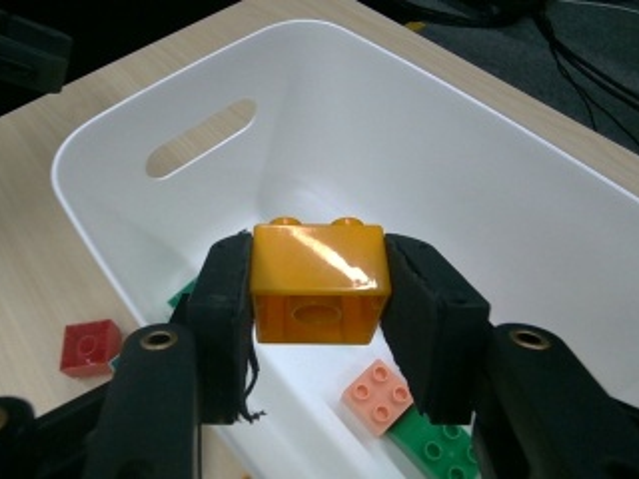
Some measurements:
* **the spot at x=190, y=28 observed depth:** 50.2cm
* **depth reading for the spot at x=590, y=92:** 142.4cm
* **closer to camera (the spot at x=588, y=172 vs the spot at x=542, y=62):** the spot at x=588, y=172
* **camera depth of the spot at x=426, y=172:** 26.9cm
